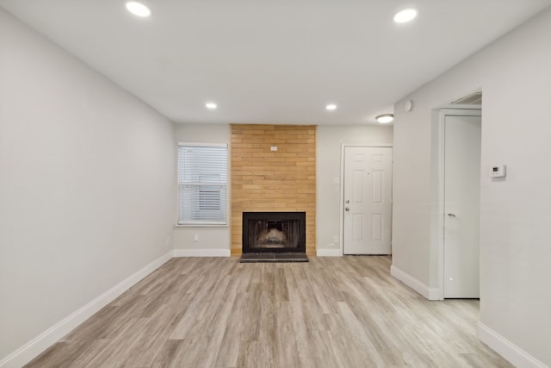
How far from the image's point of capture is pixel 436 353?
6.10ft

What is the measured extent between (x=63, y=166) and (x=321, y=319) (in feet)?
9.02

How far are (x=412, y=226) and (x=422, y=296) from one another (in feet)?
2.69

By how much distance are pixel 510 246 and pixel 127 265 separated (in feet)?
12.8

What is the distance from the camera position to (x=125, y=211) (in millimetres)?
2986

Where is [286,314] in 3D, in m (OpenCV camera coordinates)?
(0.11, 1.33, 2.43)

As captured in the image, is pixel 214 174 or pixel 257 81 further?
pixel 214 174

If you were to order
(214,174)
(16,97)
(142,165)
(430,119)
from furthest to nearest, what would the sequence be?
1. (214,174)
2. (142,165)
3. (430,119)
4. (16,97)

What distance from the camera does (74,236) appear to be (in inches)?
86.7

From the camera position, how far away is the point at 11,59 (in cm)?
166

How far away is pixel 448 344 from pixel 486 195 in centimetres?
129

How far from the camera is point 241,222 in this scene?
4.55 meters

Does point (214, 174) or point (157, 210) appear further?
point (214, 174)

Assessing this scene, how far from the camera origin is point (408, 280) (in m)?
3.11

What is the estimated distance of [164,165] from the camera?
408cm

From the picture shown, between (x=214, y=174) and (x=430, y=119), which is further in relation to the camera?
(x=214, y=174)

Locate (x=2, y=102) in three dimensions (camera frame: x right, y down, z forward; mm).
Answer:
(-1848, -553, 1609)

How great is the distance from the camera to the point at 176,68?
2.42 metres

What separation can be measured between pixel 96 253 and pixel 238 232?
237cm

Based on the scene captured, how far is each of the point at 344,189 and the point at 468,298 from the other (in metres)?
2.40

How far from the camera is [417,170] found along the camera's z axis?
295 centimetres

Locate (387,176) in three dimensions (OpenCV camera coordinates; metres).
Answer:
(2.17, -0.15, 4.61)

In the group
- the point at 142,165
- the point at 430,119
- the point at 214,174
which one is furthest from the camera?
the point at 214,174
